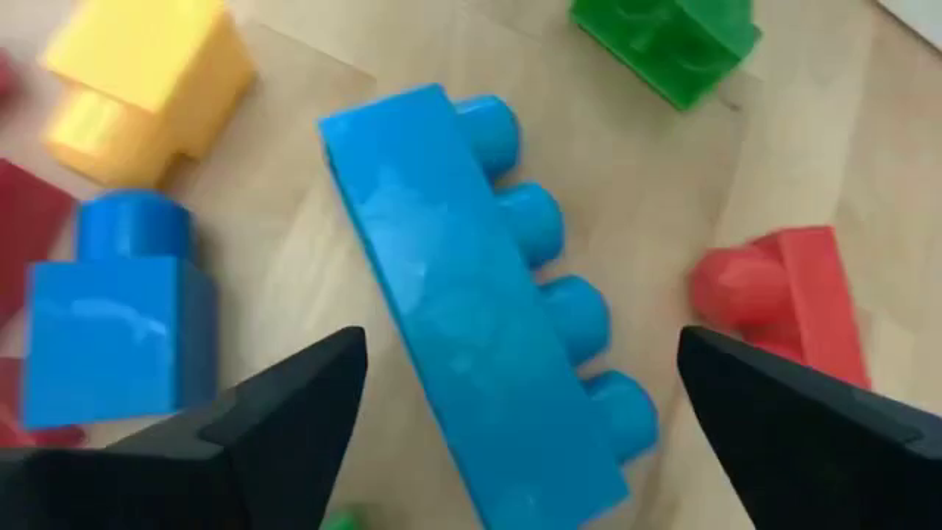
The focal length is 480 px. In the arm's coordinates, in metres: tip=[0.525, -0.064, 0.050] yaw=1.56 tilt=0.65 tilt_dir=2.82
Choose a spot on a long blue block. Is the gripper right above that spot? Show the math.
Long blue block: pixel (479, 295)
Where the gripper would land: (499, 358)
Gap right in the picture ≈ -0.005 m
Gap up in the picture ≈ 0.017 m
Picture right, in the arm's axes = (cos(yaw), sin(yaw)) = (cos(1.56), sin(1.56)) = (0.011, 1.000)
Picture up, in the arm's axes = (-sin(yaw), cos(yaw)) = (-1.000, 0.011)
Move = gap right × picture right + gap up × picture up = -0.005 × (0.011, 1.000) + 0.017 × (-1.000, 0.011) = (-0.017, -0.005) m
New position = tip + move = (0.525, -0.064) + (-0.017, -0.005) = (0.508, -0.069) m
Length of the move = √((-0.017)² + (-0.005)²) = 0.018 m
Lined up (within 0.02 m)? 0.018 < 0.02, so yes
